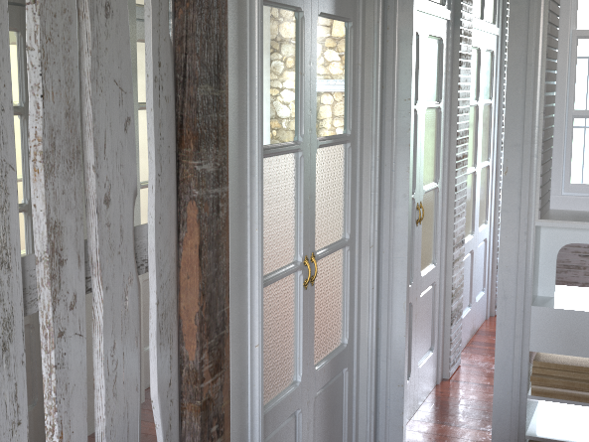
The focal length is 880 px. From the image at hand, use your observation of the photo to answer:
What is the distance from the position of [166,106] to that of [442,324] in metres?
3.36

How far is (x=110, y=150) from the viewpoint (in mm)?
1924

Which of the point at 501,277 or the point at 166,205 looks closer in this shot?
the point at 166,205

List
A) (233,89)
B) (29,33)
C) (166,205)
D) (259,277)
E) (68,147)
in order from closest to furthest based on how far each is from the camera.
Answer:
(29,33), (68,147), (166,205), (233,89), (259,277)

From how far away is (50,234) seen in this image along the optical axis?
1.74 meters

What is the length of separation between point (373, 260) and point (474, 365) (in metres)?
2.20

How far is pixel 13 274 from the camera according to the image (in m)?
1.65

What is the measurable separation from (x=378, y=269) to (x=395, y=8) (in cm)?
108

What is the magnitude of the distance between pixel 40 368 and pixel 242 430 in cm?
189

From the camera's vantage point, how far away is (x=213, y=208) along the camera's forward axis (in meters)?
2.30

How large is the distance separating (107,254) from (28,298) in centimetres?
25

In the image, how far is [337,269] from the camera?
344 cm

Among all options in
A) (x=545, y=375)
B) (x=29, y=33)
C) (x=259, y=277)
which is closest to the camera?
(x=29, y=33)

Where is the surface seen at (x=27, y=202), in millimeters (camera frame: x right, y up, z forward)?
(-1216, 86, 3977)

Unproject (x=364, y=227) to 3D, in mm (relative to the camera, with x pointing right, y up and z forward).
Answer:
(284, -29, 3608)

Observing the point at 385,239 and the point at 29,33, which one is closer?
the point at 29,33

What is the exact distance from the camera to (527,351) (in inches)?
140

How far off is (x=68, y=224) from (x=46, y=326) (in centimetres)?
21

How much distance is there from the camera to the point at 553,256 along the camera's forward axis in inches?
144

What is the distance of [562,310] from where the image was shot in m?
3.50

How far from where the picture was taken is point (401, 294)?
374 cm

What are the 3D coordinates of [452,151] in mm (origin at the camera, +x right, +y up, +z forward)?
(905, 399, 5068)

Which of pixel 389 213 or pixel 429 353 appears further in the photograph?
pixel 429 353
